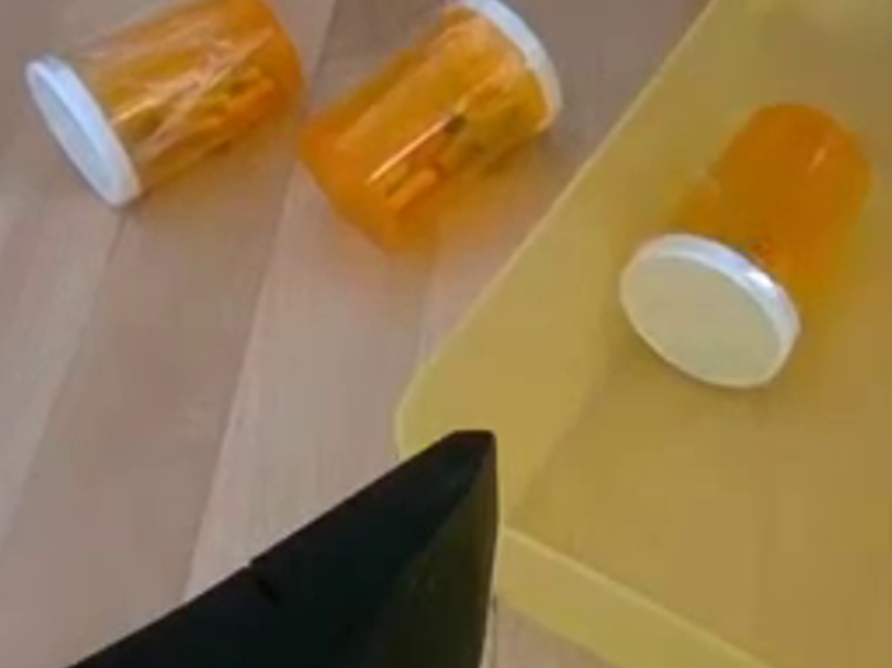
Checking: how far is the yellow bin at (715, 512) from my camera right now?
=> 27.7 cm, roughly.
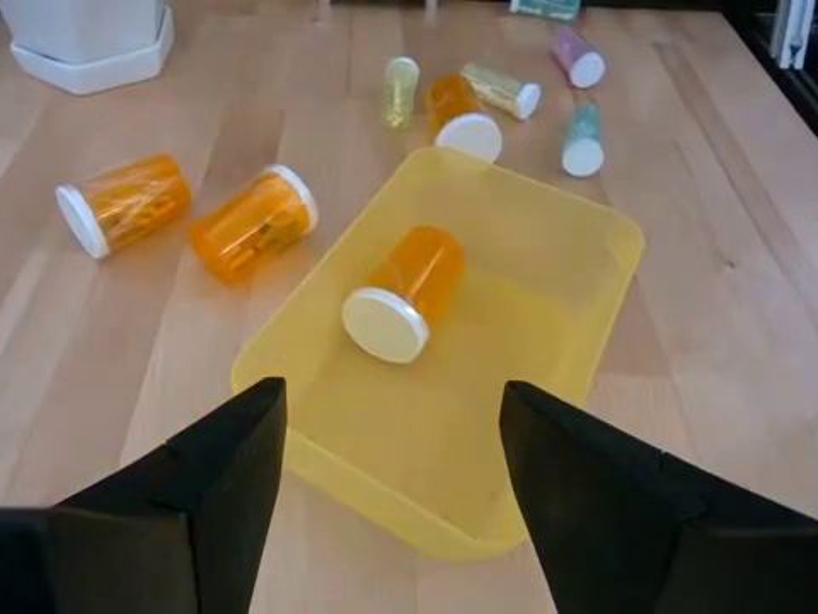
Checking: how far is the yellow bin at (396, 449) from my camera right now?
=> 27.0 cm, roughly.
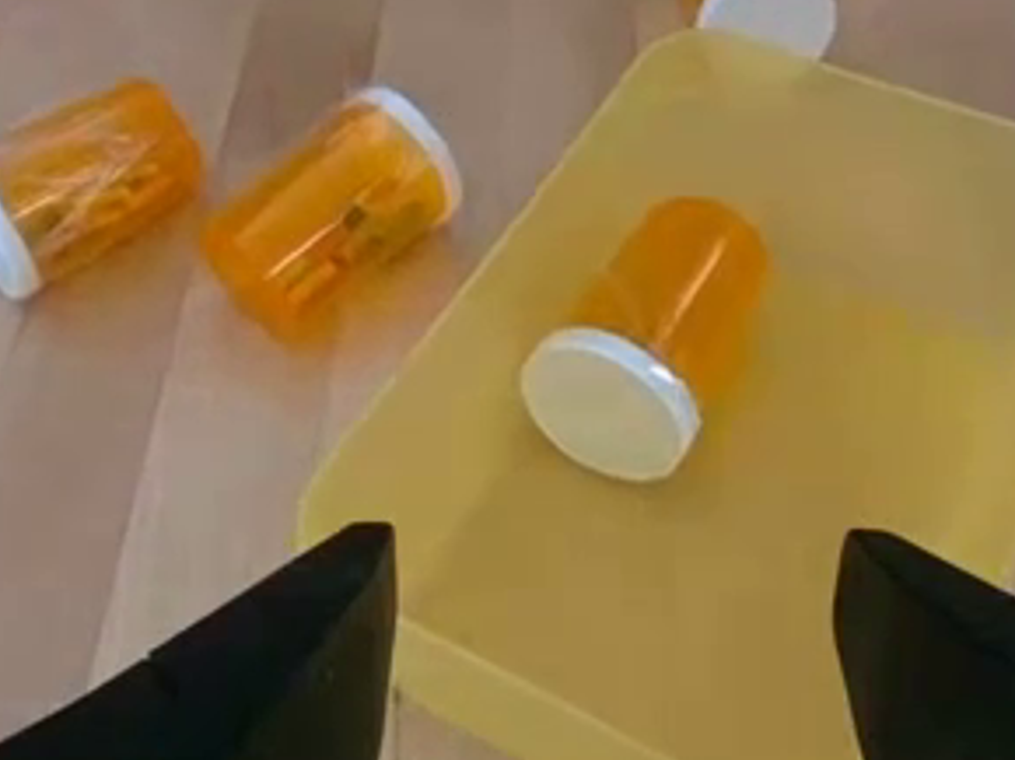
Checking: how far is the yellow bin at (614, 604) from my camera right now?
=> 27.8 cm, roughly.
